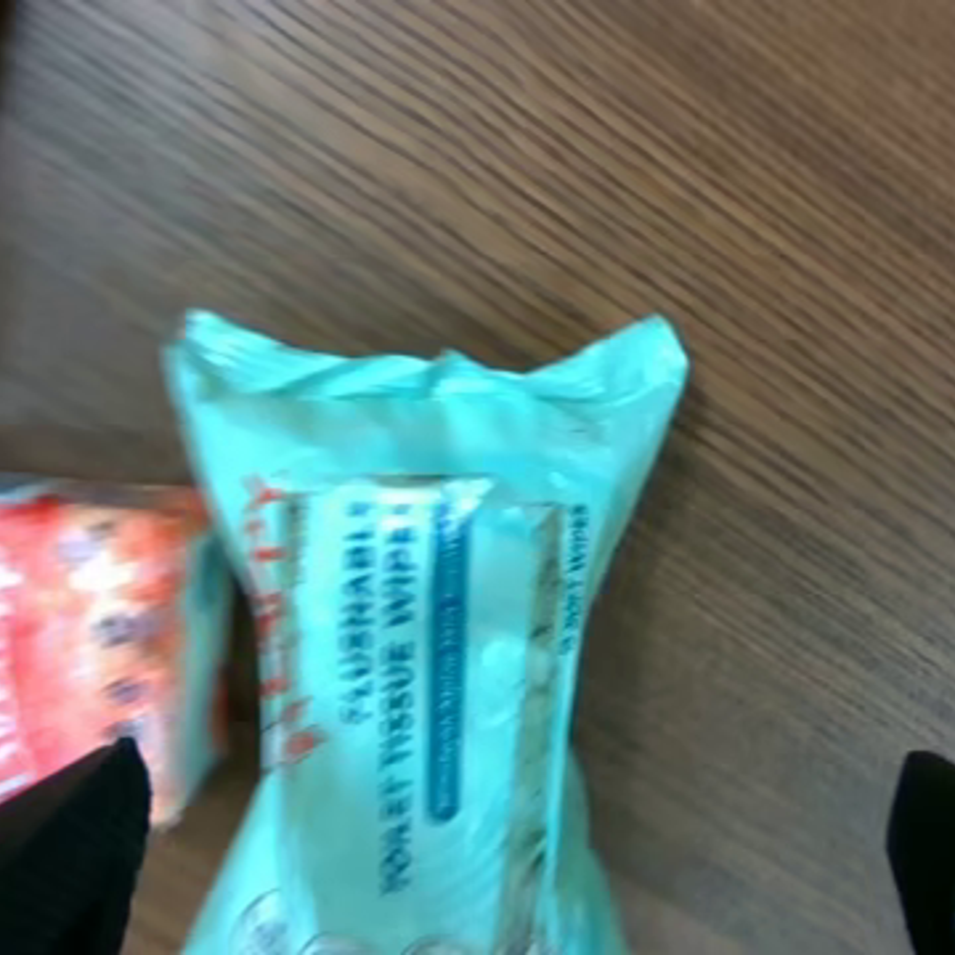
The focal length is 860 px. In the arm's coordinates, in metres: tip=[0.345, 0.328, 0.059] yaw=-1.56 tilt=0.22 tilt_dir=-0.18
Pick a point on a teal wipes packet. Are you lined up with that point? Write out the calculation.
Teal wipes packet: at (423, 481)
Spot straight below the gripper: (508, 667)
Gap right in the image ≈ -0.013 m
Gap up in the image ≈ 0.027 m
Image right, in the arm's axes = (cos(yaw), sin(yaw)) = (cos(-1.56), sin(-1.56)) = (0.011, -1.000)
Image up, in the arm's axes = (-sin(yaw), cos(yaw)) = (1.000, 0.011)
Move = gap right × image right + gap up × image up = -0.013 × (0.011, -1.000) + 0.027 × (1.000, 0.011) = (0.027, 0.013) m
Target = tip + move = (0.345, 0.328) + (0.027, 0.013) = (0.372, 0.341) m
Distance to move = √(0.027² + 0.013²) = 0.030 m
Lined up (within 0.02 m)? 0.030 ≥ 0.02, so no
